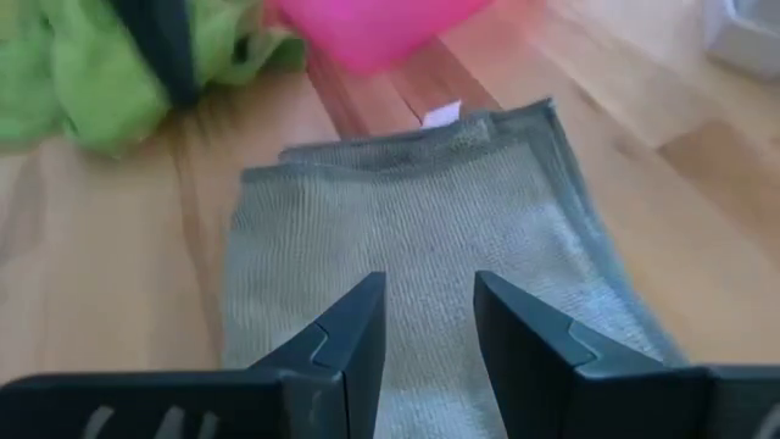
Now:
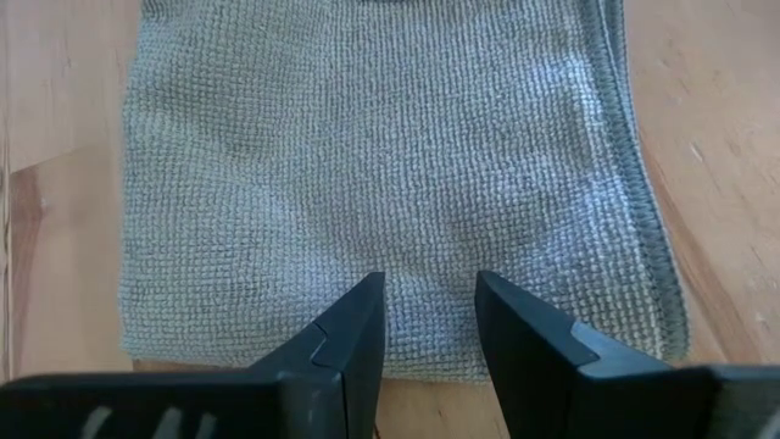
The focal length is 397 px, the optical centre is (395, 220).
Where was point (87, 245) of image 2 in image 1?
out of view
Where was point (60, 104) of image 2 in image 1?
hidden
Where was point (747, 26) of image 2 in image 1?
[694, 271]
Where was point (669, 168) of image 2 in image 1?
hidden
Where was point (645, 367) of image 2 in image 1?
on the gripper
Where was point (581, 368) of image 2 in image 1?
on the gripper
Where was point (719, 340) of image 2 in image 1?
out of view
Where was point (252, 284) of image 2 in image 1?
out of view
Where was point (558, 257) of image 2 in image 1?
out of view
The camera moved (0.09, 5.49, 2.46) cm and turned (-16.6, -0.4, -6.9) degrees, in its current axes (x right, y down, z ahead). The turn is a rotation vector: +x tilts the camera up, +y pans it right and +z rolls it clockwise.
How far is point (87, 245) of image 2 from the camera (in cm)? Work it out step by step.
Match in image 1: out of view, so can't triangulate
Depth by eye ≈ 14.5 cm
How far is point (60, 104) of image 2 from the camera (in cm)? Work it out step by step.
Match in image 1: hidden, so can't triangulate
Depth by eye ≈ 16.4 cm
